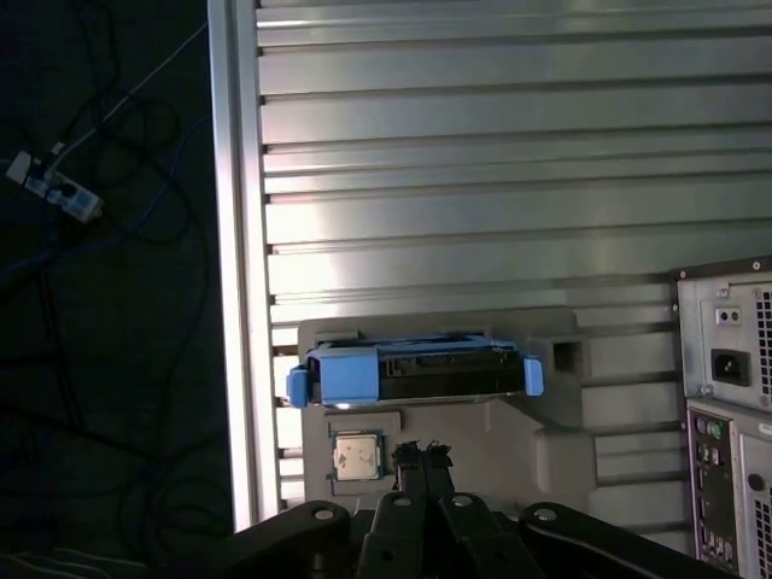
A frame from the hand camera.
**Question:** What's the grasp width for the processor chip at pixel (357, 451) in mm? Roughly is fine. Say it as you would aloud.
**Answer:** thirty-four millimetres

